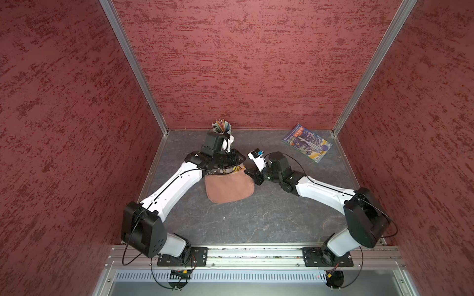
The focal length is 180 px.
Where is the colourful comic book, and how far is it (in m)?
(299, 137), 1.186 m
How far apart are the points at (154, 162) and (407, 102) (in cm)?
131.5
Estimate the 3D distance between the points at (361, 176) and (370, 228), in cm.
67.0
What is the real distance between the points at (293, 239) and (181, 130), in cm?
94.4
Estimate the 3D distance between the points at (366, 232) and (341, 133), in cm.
92.0
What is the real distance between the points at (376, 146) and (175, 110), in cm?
115.8
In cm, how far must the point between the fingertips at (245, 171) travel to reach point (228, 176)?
9.3
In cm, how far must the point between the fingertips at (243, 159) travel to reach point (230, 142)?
10.2
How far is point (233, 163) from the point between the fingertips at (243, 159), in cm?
10.6
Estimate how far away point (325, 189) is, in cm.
54.4
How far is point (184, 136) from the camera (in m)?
1.202
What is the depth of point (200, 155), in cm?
58.7
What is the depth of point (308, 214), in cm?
87.8
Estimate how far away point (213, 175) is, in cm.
91.8
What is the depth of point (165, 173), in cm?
102.6
